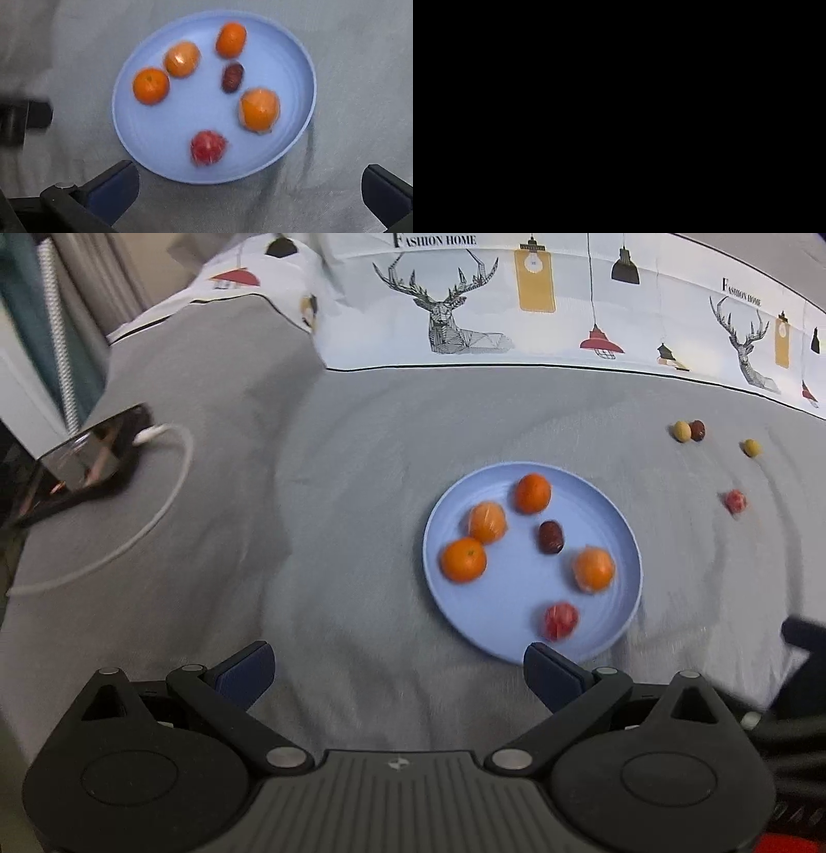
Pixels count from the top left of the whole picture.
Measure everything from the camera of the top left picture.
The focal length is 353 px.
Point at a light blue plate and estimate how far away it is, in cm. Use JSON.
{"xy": [146, 130], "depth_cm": 33.2}
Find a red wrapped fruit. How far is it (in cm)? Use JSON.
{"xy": [208, 147], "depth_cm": 29.4}
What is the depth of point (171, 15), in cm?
43.5
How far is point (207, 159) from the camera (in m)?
0.295
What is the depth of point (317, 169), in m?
0.296
